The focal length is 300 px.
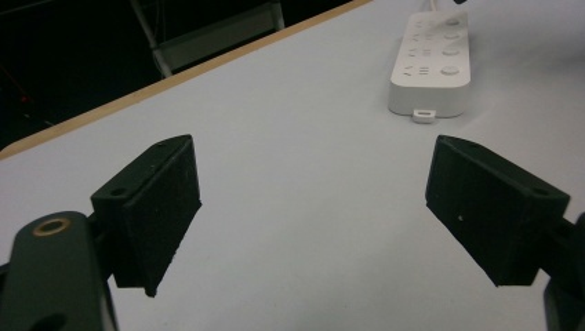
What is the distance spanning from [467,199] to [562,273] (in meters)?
0.027

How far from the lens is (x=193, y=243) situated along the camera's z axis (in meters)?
0.223

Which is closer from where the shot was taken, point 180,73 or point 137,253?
point 137,253

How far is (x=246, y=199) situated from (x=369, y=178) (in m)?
0.101

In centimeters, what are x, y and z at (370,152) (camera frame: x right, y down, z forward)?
(6.8, -1.2, 26.1)

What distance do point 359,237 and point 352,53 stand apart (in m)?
0.309

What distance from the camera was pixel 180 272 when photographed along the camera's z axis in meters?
0.206

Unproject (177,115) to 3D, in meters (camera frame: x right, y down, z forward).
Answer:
(-0.148, -0.065, 0.384)

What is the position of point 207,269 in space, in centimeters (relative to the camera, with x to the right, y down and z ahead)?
(-5.8, 7.1, 20.4)

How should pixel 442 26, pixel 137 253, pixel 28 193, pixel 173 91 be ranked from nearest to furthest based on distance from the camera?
pixel 137 253
pixel 28 193
pixel 442 26
pixel 173 91

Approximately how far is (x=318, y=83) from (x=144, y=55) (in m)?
1.617

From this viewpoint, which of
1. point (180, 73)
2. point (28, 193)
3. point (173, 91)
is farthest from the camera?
point (180, 73)

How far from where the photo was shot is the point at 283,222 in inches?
8.73

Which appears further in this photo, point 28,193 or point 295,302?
point 28,193

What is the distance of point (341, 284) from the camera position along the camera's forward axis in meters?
0.179

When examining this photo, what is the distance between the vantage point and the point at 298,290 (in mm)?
182

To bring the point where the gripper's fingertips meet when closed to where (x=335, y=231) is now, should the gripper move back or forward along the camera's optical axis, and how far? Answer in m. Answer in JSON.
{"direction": "forward", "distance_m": 0.097}

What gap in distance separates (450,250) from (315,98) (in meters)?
0.221

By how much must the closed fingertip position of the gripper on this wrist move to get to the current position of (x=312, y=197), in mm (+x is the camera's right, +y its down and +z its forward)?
(6, 23, 123)

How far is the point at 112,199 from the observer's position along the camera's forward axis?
6.7cm

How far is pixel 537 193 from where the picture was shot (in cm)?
6.9

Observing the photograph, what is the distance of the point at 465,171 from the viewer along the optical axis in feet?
0.287

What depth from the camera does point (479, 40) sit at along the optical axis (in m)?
0.383

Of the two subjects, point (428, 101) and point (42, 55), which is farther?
point (42, 55)

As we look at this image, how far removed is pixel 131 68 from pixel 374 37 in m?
1.606

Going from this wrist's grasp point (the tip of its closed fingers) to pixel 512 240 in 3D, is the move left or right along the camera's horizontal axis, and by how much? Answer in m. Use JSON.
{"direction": "right", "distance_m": 0.044}

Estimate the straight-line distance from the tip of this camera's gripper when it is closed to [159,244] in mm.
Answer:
59
